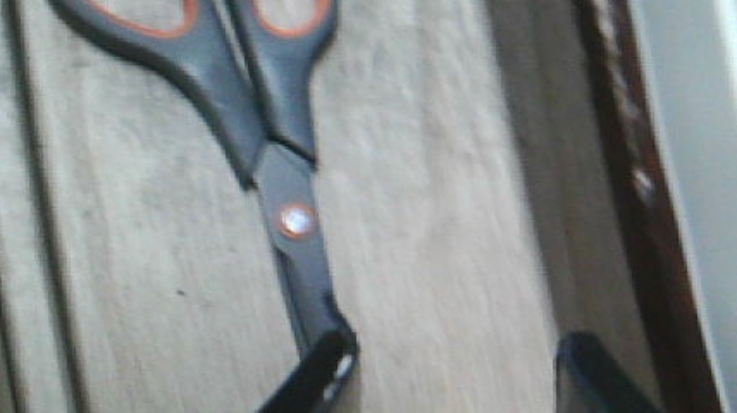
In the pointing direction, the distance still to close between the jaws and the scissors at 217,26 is 5.3 in.
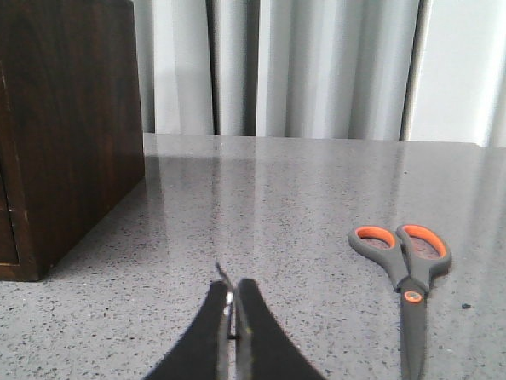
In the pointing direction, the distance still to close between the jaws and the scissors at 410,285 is 6.0 in.
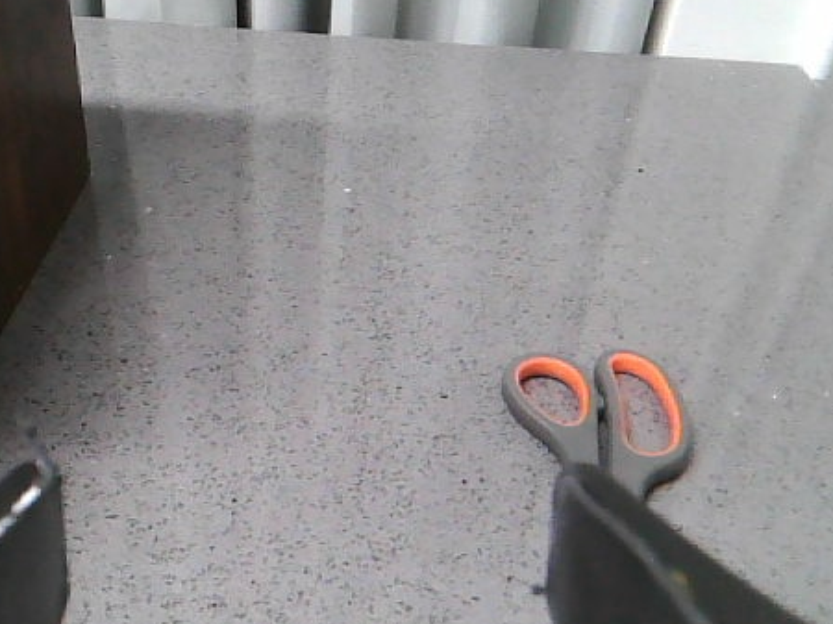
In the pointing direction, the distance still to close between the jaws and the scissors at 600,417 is 9.8 in.
